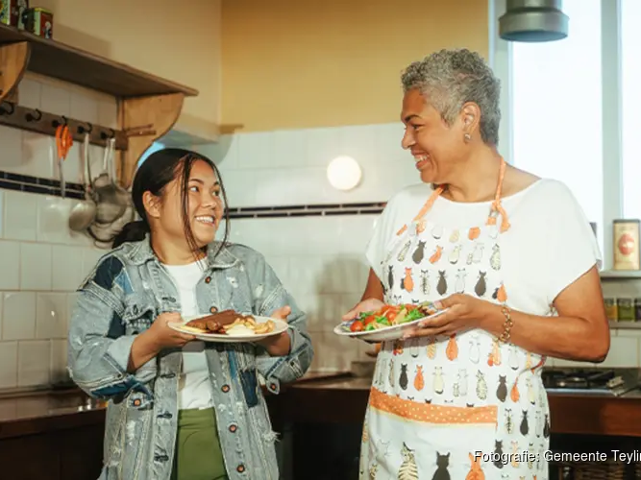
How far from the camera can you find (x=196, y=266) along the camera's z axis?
7.69 ft

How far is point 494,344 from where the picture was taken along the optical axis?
6.95ft

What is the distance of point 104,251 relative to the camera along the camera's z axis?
12.8 ft

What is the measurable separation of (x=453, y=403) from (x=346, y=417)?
1.55 meters

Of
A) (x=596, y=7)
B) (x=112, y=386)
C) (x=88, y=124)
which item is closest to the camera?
(x=112, y=386)

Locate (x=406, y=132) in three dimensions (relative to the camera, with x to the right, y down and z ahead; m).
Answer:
(0.21, -0.26, 2.31)

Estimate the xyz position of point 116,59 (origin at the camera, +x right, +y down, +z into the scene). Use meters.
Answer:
(-0.84, -0.75, 3.98)

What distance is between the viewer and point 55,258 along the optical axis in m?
3.62

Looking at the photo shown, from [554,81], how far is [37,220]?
8.03 feet

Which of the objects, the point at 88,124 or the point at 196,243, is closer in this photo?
the point at 196,243

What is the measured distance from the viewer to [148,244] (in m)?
2.35

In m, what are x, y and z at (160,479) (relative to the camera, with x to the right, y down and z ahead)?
(-0.36, 0.54, 2.15)

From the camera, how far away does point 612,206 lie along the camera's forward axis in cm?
436

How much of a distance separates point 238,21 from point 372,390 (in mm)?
2920

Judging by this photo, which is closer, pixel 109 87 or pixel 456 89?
pixel 456 89

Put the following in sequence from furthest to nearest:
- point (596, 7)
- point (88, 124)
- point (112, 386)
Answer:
point (596, 7) > point (88, 124) > point (112, 386)

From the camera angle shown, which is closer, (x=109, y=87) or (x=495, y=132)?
(x=495, y=132)

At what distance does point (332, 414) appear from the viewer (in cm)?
365

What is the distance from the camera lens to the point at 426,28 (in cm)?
440

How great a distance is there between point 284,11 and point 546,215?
2.81m

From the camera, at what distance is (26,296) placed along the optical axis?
11.3ft

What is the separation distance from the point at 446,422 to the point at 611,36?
286 cm

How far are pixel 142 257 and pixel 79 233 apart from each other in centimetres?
155
